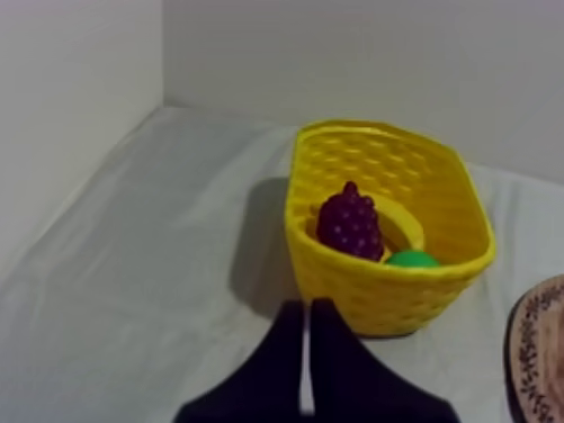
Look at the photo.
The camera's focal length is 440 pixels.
> The spot at x=373, y=303 is how far from the camera? Tell me briefly.
Close to 351 millimeters.
> I'd like the distance from the camera to the spot at x=270, y=23. Answer in a sentence.
The camera is 622 millimeters from the spot at x=270, y=23.
> Is the distance from the camera to the spot at x=369, y=300 smaller than the distance from the camera to the spot at x=218, y=269?
Yes
> How far into the scene is the spot at x=399, y=332, counting from the camera? Tell me briefly.
394 millimeters.
